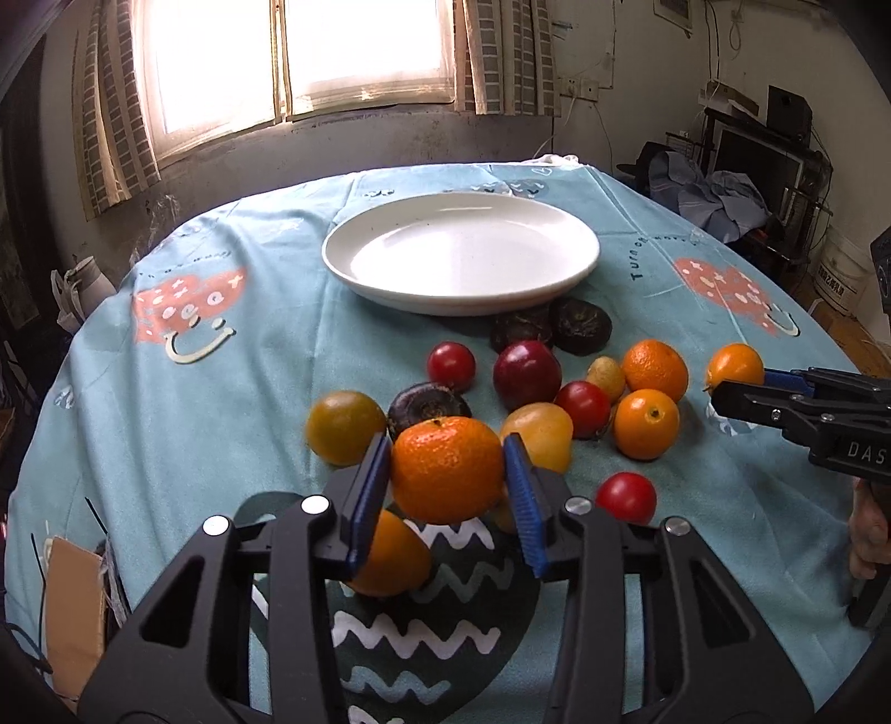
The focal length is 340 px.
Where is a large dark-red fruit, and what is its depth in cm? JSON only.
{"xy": [527, 375], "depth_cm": 17.5}
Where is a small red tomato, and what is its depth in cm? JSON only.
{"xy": [586, 403], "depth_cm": 16.6}
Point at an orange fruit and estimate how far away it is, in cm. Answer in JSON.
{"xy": [446, 463], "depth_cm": 10.2}
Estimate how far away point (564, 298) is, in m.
0.241
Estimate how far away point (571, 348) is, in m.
0.223
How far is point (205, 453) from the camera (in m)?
0.162
